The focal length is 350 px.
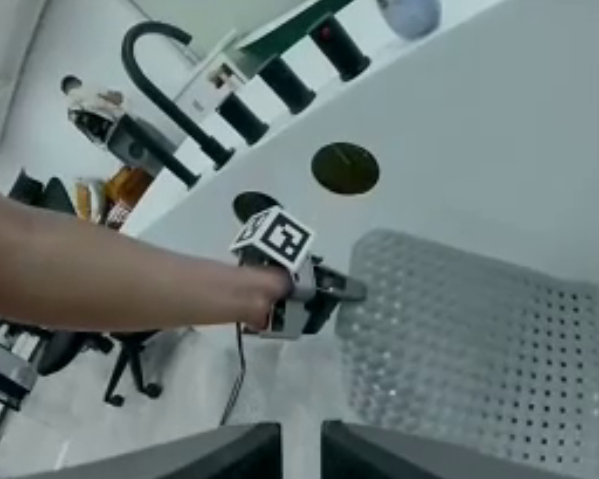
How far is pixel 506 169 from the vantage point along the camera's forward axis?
46.5cm

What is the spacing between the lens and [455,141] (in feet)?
1.505

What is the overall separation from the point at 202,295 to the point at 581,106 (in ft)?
1.687

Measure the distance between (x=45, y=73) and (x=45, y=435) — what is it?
4.349 m

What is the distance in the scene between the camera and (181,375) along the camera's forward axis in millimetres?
1413

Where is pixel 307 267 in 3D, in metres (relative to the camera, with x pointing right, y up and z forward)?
(0.010, -0.036, 0.448)

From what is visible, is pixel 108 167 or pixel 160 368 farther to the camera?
pixel 108 167

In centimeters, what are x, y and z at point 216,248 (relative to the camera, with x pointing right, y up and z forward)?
(-19.1, -2.1, 80.1)

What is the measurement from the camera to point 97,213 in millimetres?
4515

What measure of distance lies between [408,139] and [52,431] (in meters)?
3.004

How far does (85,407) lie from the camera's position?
194.2 cm

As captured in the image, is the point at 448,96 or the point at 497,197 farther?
the point at 497,197

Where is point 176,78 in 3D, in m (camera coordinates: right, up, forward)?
(-1.411, 1.873, 3.804)

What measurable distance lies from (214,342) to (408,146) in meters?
1.162

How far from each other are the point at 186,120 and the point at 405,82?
1.209 feet

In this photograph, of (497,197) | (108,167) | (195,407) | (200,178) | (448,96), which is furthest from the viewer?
(108,167)

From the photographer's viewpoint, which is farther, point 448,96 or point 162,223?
point 162,223

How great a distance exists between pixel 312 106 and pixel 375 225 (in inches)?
9.47

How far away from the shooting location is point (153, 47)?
3.576m

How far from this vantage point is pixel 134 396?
1579 millimetres

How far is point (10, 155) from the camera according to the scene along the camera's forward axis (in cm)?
516.7

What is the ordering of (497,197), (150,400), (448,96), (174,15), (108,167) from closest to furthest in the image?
(448,96) < (497,197) < (150,400) < (174,15) < (108,167)

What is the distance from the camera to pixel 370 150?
1.670 ft
